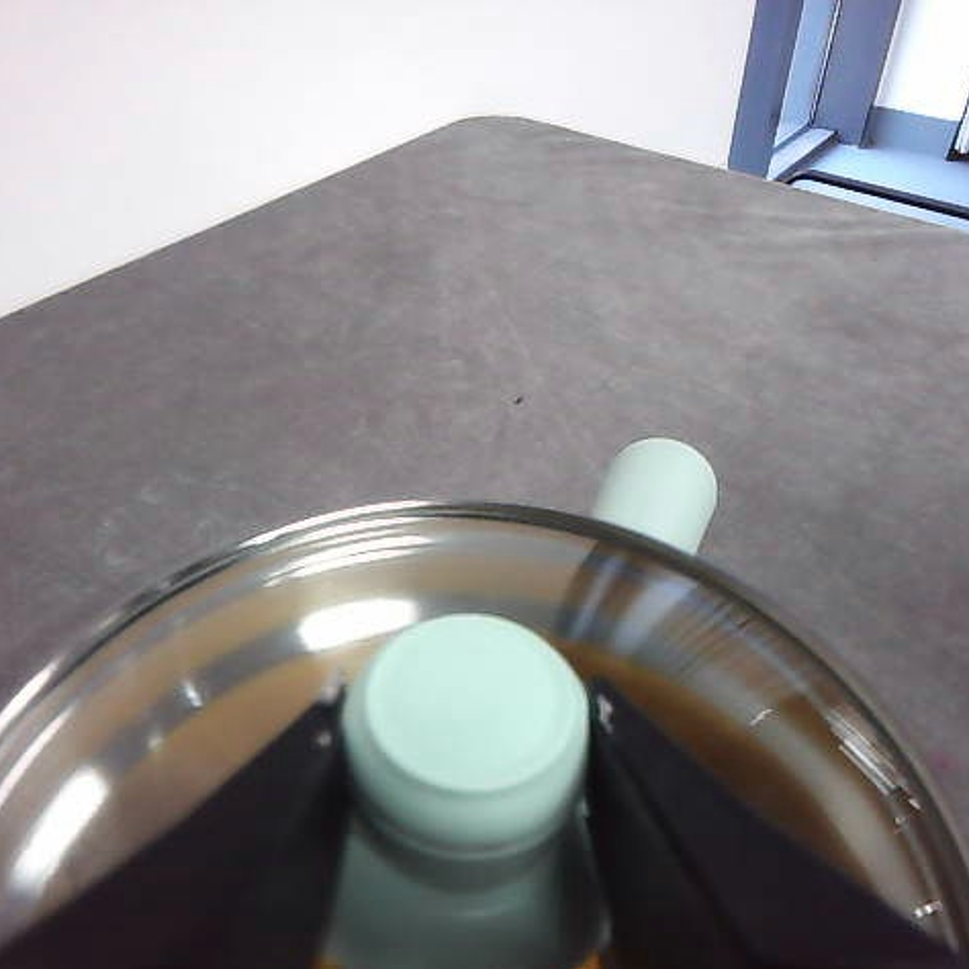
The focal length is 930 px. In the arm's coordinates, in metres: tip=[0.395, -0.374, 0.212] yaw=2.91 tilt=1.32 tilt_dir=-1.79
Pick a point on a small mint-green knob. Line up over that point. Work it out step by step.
Small mint-green knob: pixel (467, 714)
Spot straight below the gripper: (474, 714)
Gap right in the picture: about 0.000 m
Gap up in the picture: about -0.013 m
Picture right, in the arm's axes = (cos(yaw), sin(yaw)) = (cos(2.91), sin(2.91)) = (-0.973, 0.230)
Picture up, in the arm's axes = (-sin(yaw), cos(yaw)) = (-0.230, -0.973)
Move = gap right * picture right + gap up * picture up = 0.000 * (-0.973, 0.230) + (-0.013) * (-0.230, -0.973) = (0.003, 0.013) m
New position = tip + move = (0.395, -0.374) + (0.003, 0.013) = (0.398, -0.361) m
Distance to move = sqrt(0.003^2 + 0.013^2) = 0.013 m
Lined up before moving (within 0.02 m)? 0.013 < 0.02, so yes
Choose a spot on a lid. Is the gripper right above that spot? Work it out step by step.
Lid: pixel (135, 724)
Spot straight below the gripper: (474, 714)
Gap right in the picture: about -0.061 m
Gap up in the picture: about 0.028 m
Picture right, in the arm's axes = (cos(yaw), sin(yaw)) = (cos(2.91), sin(2.91)) = (-0.973, 0.230)
Picture up, in the arm's axes = (-sin(yaw), cos(yaw)) = (-0.230, -0.973)
Move = gap right * picture right + gap up * picture up = -0.061 * (-0.973, 0.230) + 0.028 * (-0.230, -0.973) = (0.053, -0.041) m
New position = tip + move = (0.395, -0.374) + (0.053, -0.041) = (0.448, -0.415) m
Distance to move = sqrt(0.053^2 + (-0.041)^2) = 0.067 m
Lined up (within 0.02 m)? 0.067 >= 0.02, so no
